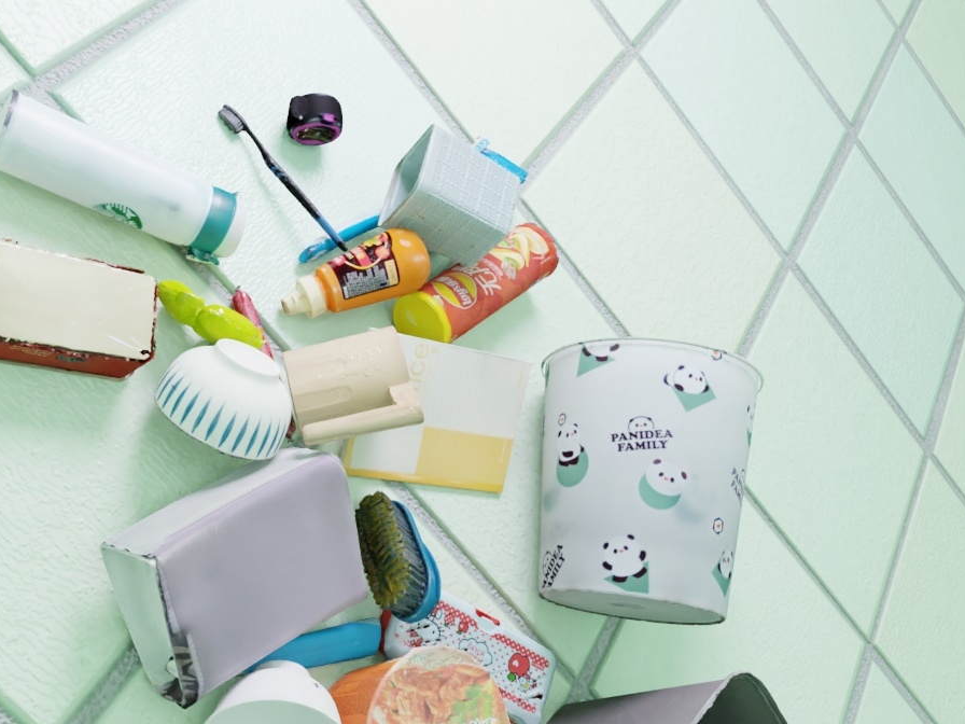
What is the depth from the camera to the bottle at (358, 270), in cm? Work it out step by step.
Edge pixels: (281, 304), (427, 250)
Physical span across the view ≈ 15.2 cm
Apparent span = sqrt((427 - 281)^2 + (304 - 250)^2) = 156 px
Focal length ≈ 990 px
Depth = focal length * physical span / apparent span = 990 * 15.2 / 156 = 96.5 cm
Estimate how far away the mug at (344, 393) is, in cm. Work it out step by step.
Edge pixels: (290, 397), (409, 372)
Physical span across the view ≈ 10.7 cm
Apparent span = sqrt((409 - 290)^2 + (397 - 372)^2) = 122 px
Depth = focal length * physical span / apparent span = 990 * 10.7 / 122 = 86.8 cm
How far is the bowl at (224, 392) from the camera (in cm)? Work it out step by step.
Edge pixels: (169, 365), (290, 425)
Physical span across the view ≈ 11.4 cm
Apparent span = sqrt((290 - 169)^2 + (425 - 365)^2) = 135 px
Depth = focal length * physical span / apparent span = 990 * 11.4 / 135 = 83.6 cm
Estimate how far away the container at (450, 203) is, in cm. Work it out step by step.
Edge pixels: (394, 168), (511, 228)
Physical span across the view ≈ 13.2 cm
Apparent span = sqrt((511 - 394)^2 + (228 - 168)^2) = 131 px
Depth = focal length * physical span / apparent span = 990 * 13.2 / 131 = 99.8 cm
